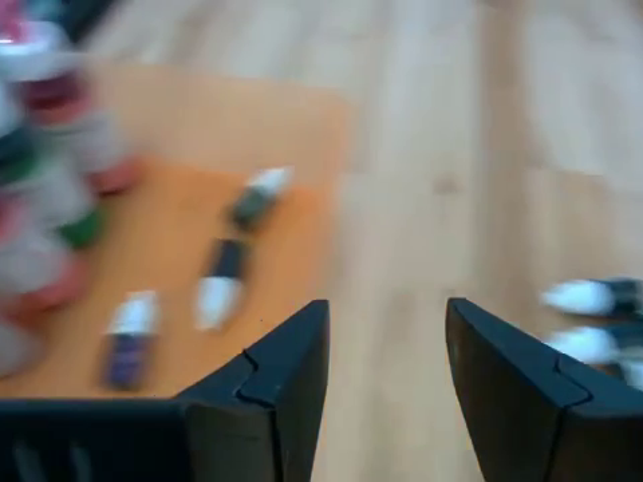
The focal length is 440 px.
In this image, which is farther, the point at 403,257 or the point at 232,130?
the point at 232,130

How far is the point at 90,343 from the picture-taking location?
0.224 meters

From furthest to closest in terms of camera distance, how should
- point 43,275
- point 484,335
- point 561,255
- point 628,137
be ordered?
point 628,137
point 561,255
point 43,275
point 484,335

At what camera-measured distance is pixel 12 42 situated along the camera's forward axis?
20.0cm

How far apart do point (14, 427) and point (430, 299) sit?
21.2cm

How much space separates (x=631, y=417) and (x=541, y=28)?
40.6 centimetres

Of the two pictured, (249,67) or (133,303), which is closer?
(133,303)

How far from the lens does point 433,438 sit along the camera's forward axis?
193 mm

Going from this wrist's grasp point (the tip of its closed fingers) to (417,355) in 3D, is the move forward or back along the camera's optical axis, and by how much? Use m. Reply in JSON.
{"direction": "forward", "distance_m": 0.106}

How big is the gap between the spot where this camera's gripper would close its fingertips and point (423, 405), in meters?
0.114

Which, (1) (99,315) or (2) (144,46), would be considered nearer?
(1) (99,315)

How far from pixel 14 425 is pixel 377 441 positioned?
18.3 centimetres

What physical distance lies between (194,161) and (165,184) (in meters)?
0.025

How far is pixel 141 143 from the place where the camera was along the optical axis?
30.1 centimetres

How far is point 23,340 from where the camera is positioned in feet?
0.696

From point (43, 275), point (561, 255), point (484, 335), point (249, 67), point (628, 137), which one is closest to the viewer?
point (484, 335)

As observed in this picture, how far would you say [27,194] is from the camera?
0.210 meters

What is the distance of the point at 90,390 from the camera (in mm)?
211

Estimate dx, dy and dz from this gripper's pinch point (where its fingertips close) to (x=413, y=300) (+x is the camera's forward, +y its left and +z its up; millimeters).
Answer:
(122, -32, -12)

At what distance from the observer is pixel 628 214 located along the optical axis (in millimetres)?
254

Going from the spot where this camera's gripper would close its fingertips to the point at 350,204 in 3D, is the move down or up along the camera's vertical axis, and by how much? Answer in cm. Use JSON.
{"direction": "up", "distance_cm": 4.3}

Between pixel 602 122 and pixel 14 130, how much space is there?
13.83 inches

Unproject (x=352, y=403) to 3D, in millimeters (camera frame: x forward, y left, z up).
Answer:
(204, -15, -77)

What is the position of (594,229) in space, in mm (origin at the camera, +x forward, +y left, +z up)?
(249, -164, 7)

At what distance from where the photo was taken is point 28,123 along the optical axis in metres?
0.205

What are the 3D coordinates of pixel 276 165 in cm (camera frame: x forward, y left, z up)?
(28.6, 2.9, 4.9)

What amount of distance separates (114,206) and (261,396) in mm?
245
